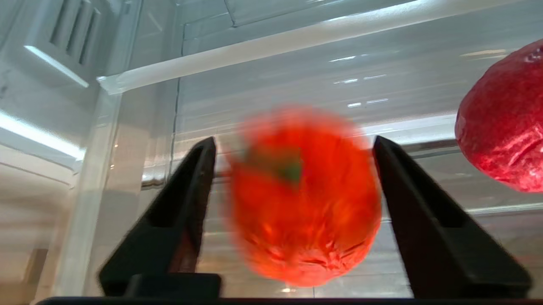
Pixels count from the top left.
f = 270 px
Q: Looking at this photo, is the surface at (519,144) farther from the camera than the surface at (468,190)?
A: No
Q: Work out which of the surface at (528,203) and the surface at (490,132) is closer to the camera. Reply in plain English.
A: Between the surface at (528,203) and the surface at (490,132), the one closer to the camera is the surface at (490,132).
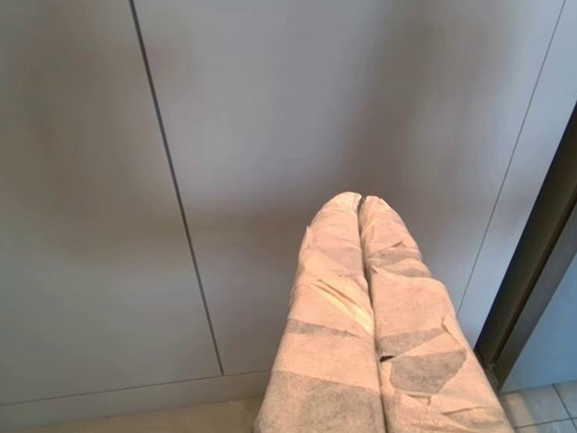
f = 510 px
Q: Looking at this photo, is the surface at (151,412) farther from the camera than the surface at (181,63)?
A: Yes
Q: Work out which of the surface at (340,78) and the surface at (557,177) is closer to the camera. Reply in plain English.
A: Between the surface at (340,78) and the surface at (557,177), the one closer to the camera is the surface at (340,78).
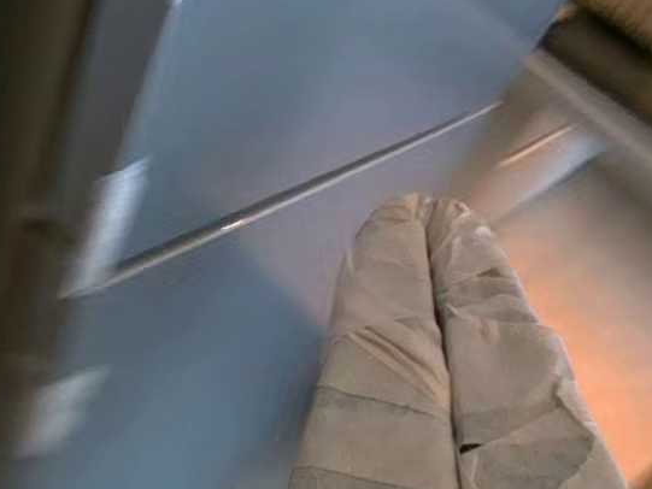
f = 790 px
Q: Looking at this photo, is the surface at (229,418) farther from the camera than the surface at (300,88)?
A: Yes
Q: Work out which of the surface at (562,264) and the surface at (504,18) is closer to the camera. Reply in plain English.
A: Between the surface at (562,264) and the surface at (504,18), the one closer to the camera is the surface at (504,18).
